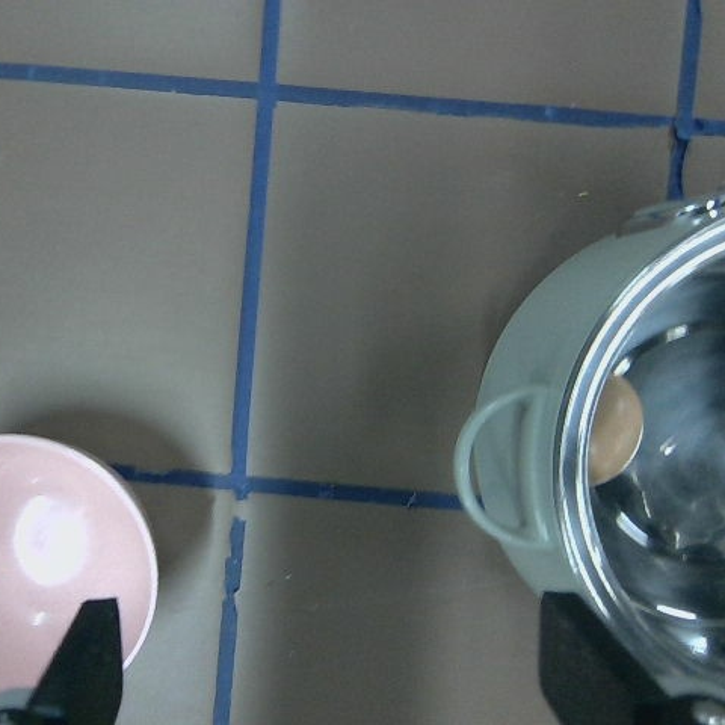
- What's the camera's distance to the pot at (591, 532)? Use a full sentence.
- In this image, the depth of the pot is roughly 29.2 cm.
- The gripper tips — how far from the brown egg? Use a full sentence.
- The distance separating the brown egg from the fingertips is 25.8 cm.
- Must the end effector translate rightward to align with the pink bowl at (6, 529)? Write 1 for yes and 0 for no.
- 0
- Sideways adjustment for the pot? Use a full sentence.
- The lateral shift required before the jaws line up with the pot is 12.1 cm right.
